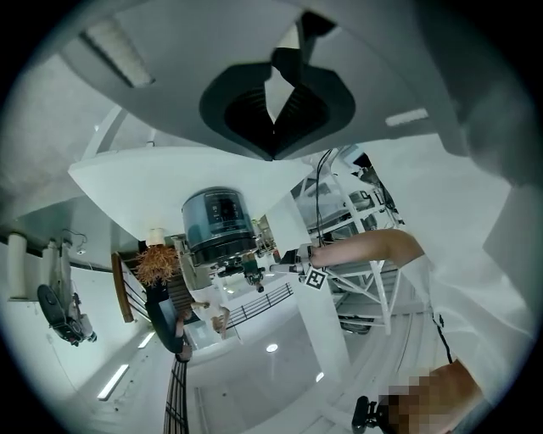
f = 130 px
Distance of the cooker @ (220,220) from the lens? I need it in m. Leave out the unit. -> 0.35
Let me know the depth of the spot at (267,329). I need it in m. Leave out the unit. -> 5.31
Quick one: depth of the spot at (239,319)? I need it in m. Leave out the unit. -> 5.27
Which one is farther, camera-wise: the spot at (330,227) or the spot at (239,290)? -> spot at (239,290)
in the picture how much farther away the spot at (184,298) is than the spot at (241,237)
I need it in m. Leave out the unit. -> 3.33
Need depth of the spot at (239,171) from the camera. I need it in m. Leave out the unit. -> 0.40
